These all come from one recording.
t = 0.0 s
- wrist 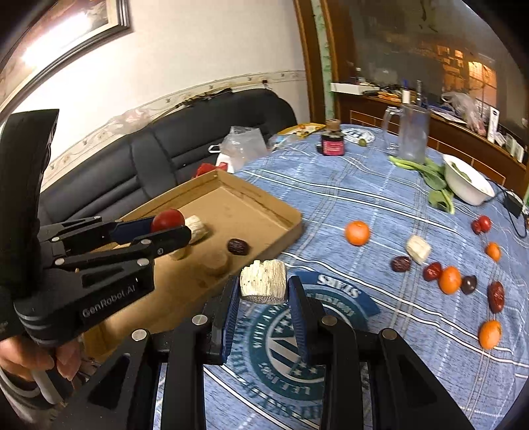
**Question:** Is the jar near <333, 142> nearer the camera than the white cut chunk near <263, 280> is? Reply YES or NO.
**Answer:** NO

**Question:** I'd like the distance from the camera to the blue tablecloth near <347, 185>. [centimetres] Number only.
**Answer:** 30.4

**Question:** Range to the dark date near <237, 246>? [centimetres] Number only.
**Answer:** 24.4

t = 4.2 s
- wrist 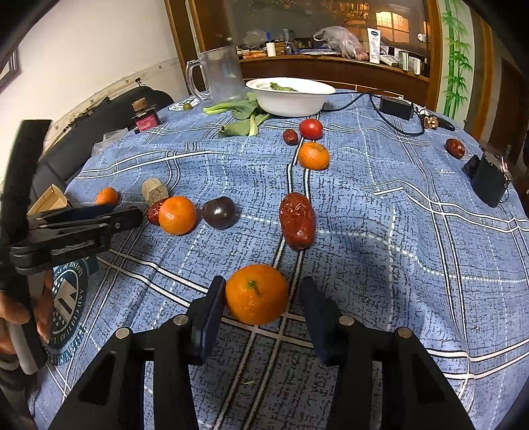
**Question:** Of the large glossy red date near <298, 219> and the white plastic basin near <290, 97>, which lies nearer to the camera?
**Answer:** large glossy red date

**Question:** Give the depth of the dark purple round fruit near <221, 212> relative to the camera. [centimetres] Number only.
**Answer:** 15.6

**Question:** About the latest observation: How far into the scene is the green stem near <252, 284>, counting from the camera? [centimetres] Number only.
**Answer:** 10.2

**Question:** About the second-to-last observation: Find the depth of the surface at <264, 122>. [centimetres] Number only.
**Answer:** 114.8

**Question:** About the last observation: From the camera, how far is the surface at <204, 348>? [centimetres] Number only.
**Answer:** 6.4

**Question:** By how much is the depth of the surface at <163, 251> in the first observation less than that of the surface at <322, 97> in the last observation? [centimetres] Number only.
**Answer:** 12.1

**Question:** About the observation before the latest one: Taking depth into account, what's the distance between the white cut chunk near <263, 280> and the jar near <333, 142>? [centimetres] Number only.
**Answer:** 41.2

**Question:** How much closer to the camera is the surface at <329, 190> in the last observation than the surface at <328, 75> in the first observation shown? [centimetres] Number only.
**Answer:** 95.5

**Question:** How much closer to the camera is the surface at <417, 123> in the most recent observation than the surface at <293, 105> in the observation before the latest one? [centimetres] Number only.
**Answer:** 114.5

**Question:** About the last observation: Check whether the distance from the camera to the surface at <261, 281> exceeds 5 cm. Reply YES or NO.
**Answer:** YES

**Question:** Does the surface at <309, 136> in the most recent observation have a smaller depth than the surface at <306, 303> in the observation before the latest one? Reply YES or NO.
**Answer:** NO

